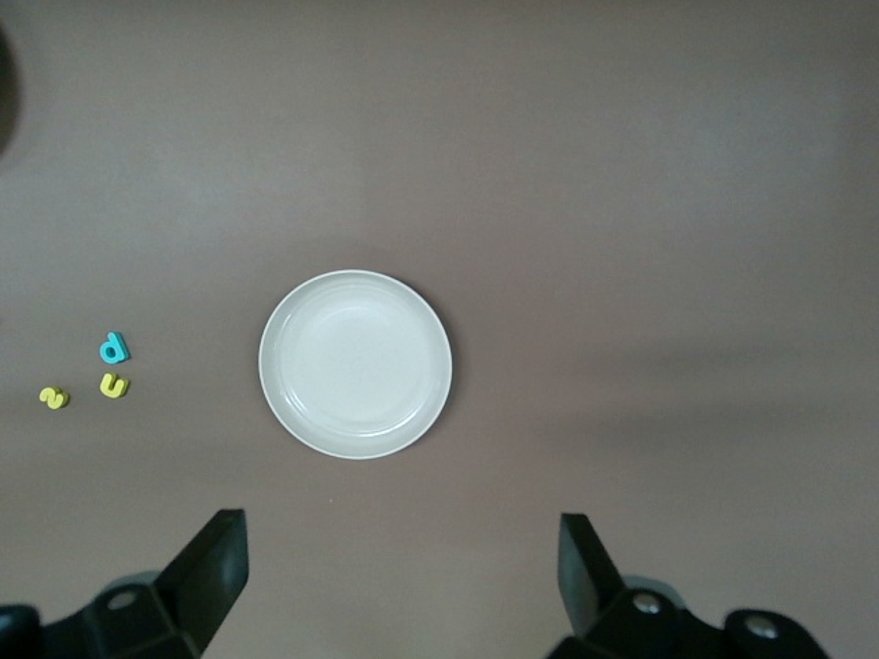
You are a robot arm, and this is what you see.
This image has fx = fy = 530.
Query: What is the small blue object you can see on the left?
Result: It is a blue toy letter that looks like a d.
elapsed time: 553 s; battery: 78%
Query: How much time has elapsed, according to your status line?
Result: The elapsed time is 553 seconds.
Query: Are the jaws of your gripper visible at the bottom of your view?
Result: Yes, both dark jaws are visible along the bottom.
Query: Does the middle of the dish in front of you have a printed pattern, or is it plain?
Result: Plain, no printed pattern
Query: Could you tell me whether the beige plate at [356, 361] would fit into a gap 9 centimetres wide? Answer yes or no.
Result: No
